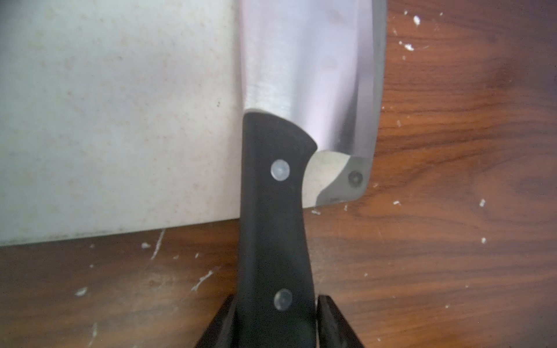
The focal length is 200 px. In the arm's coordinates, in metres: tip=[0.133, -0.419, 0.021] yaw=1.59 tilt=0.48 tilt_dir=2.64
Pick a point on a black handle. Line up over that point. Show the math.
Black handle: pixel (273, 257)
Spot straight below the gripper: (278, 296)
Offset right in the image ≈ -0.006 m
Offset up in the image ≈ 0.024 m
Image right, in the arm's axes = (cos(yaw), sin(yaw)) = (cos(1.59), sin(1.59)) = (-0.019, 1.000)
Image up, in the arm's axes = (-sin(yaw), cos(yaw)) = (-1.000, -0.019)
Move = offset right * image right + offset up * image up = -0.006 * (-0.019, 1.000) + 0.024 * (-1.000, -0.019) = (-0.024, -0.006) m
Target = tip + move = (0.133, -0.419) + (-0.024, -0.006) = (0.109, -0.425) m
Length of the move = sqrt((-0.024)^2 + (-0.006)^2) = 0.025 m
Already lined up (within 0.02 m)? 0.025 >= 0.02, so no
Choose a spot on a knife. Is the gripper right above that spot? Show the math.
Knife: pixel (312, 45)
Spot straight below the gripper: (278, 296)
Offset right in the image ≈ 0.018 m
Offset up in the image ≈ 0.113 m
Image right, in the arm's axes = (cos(yaw), sin(yaw)) = (cos(1.59), sin(1.59)) = (-0.019, 1.000)
Image up, in the arm's axes = (-sin(yaw), cos(yaw)) = (-1.000, -0.019)
Move = offset right * image right + offset up * image up = 0.018 * (-0.019, 1.000) + 0.113 * (-1.000, -0.019) = (-0.113, 0.016) m
Target = tip + move = (0.133, -0.419) + (-0.113, 0.016) = (0.020, -0.403) m
Length of the move = sqrt((-0.113)^2 + 0.016^2) = 0.114 m
Lined up (within 0.02 m)? 0.114 >= 0.02, so no
